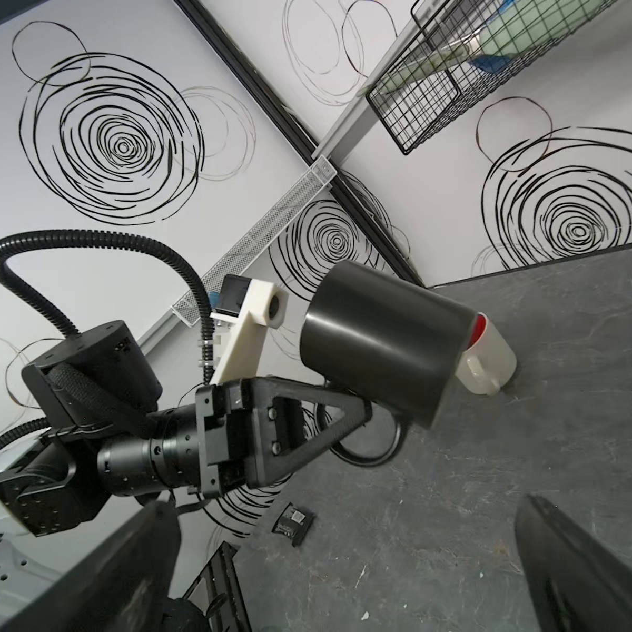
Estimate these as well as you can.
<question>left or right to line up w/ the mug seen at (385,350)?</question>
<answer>right</answer>
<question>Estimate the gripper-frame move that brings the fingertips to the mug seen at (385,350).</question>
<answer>right by 22 mm, down by 27 mm, forward by 122 mm</answer>
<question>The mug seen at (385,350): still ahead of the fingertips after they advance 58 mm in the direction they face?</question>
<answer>yes</answer>
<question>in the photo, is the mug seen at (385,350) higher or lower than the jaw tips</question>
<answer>higher</answer>
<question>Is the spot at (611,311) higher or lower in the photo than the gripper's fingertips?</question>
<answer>higher</answer>
